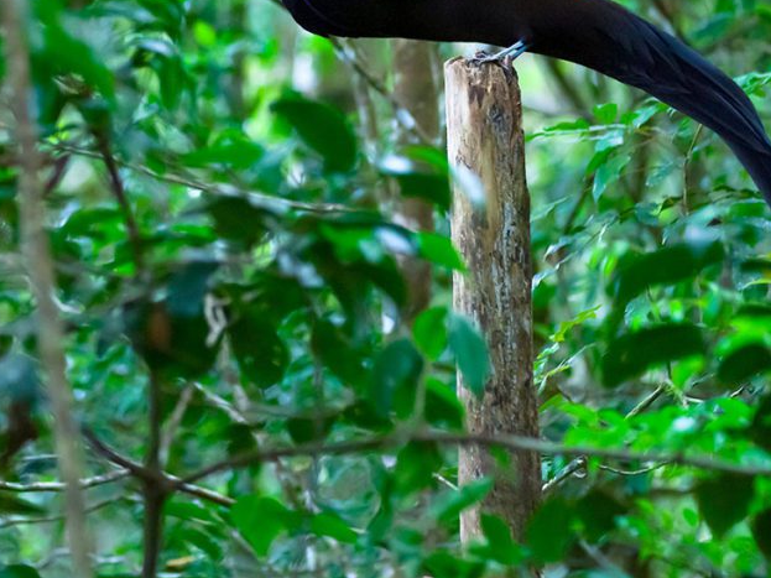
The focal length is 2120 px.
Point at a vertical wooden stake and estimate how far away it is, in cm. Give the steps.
Position in the image: (493, 282)
Endpoints: (484, 63), (516, 535)
Size in the image = sqrt((516 - 484)^2 + (535 - 63)^2) = 473 px
True size ≈ 67.6 cm
Depth = focal length * true size / size in the image = 2120 * 67.6 / 473 = 303.0 cm
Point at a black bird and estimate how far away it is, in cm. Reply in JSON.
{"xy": [516, 22], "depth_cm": 323.7}
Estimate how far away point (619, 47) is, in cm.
319.4
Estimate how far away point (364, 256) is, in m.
2.053
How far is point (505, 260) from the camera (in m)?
3.042
